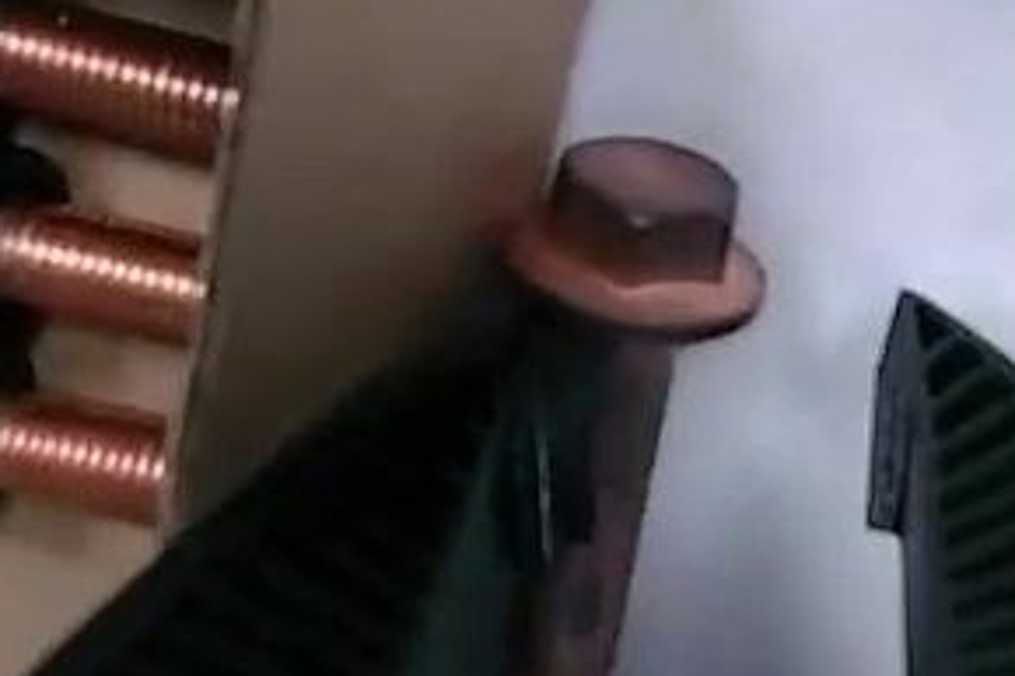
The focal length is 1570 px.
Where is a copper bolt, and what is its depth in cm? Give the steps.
Location: (127, 78)
Edges: (77, 128), (111, 14)
Apparent span = √((111 − 77)² + (128 − 14)²) = 119 px
Physical span ≈ 1.0 cm
Depth = focal length × physical span ÷ apparent span = 1570 × 1.0 ÷ 119 = 13.2 cm
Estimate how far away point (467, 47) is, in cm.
11.5
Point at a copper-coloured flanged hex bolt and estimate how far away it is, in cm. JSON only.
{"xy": [635, 250], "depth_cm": 11.4}
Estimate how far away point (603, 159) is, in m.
0.121
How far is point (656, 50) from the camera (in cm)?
13.4
